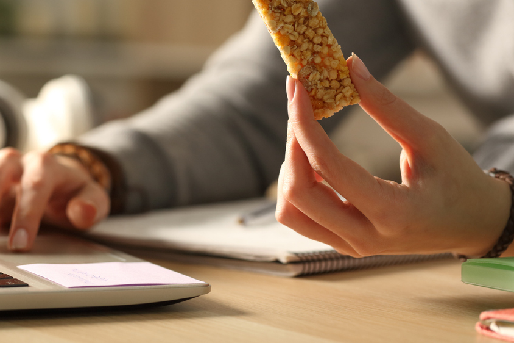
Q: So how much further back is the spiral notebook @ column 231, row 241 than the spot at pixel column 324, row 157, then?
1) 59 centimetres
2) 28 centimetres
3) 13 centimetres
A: 3
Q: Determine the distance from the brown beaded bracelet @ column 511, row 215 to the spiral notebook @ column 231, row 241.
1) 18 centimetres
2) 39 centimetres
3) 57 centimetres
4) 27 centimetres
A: 1
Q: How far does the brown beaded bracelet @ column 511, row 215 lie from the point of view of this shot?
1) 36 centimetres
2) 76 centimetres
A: 2
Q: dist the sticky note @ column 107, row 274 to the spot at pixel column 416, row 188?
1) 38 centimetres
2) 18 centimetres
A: 2
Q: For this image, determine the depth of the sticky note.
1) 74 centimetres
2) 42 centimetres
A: 1
